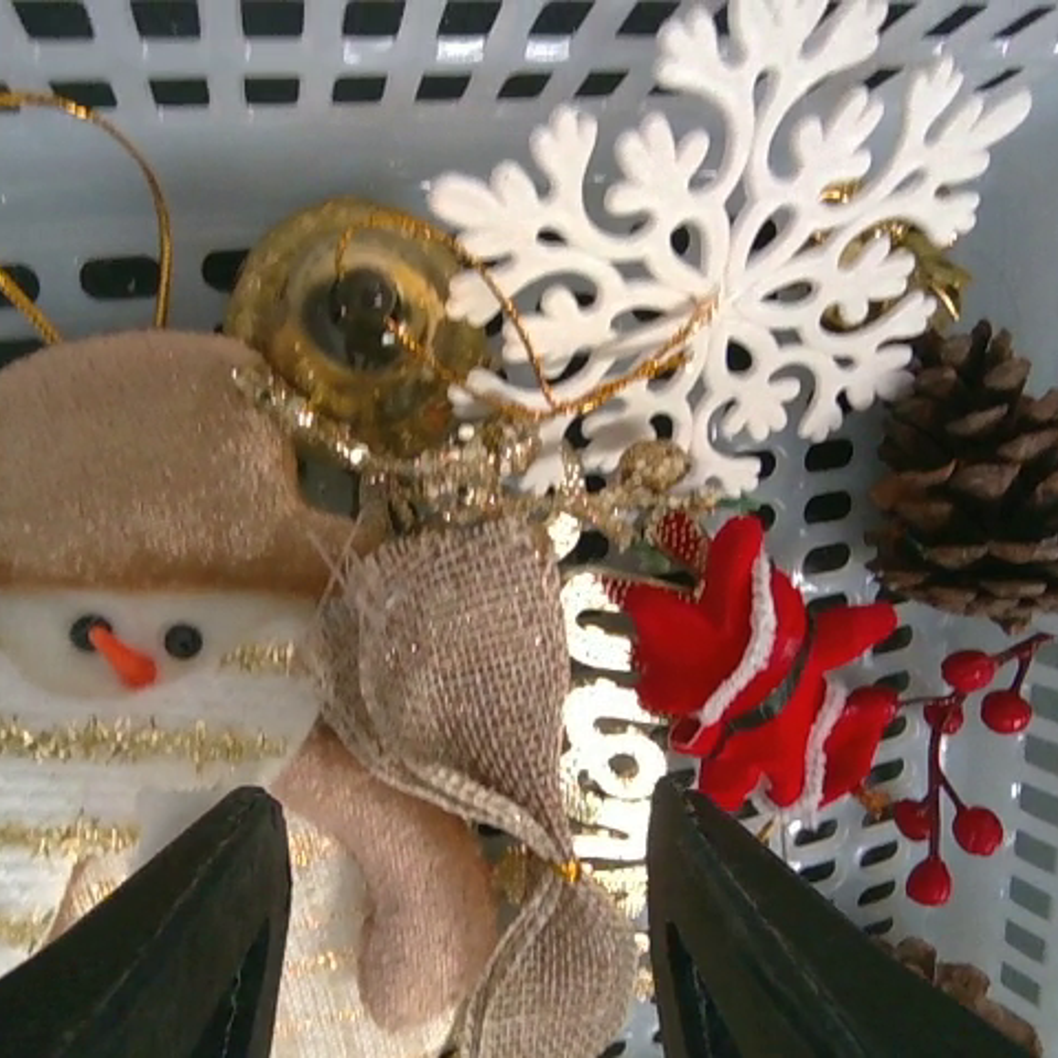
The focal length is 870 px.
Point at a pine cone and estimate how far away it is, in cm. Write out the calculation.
Position in the image: (1001, 534)
Endpoints: (977, 614), (1051, 390)
Span in the image = √((1051 − 977)² + (614 − 390)²) = 236 px
Actual span ≈ 3.5 cm
Distance = focal length × actual span ÷ span in the image = 870 × 3.5 ÷ 236 = 12.9 cm
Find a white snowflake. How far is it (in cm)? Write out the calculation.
Position in the image: (721, 192)
Endpoints: (544, 364), (960, 90)
Span in the image = √((960 − 544)² + (364 − 90)²) = 498 px
Actual span ≈ 5.9 cm
Distance = focal length × actual span ÷ span in the image = 870 × 5.9 ÷ 498 = 10.3 cm
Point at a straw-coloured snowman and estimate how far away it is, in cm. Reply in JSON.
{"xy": [128, 549], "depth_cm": 10.8}
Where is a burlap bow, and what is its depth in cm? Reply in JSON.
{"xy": [444, 649], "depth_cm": 12.0}
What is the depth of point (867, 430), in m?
0.15
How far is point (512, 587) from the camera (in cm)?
12.2
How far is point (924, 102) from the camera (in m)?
0.10
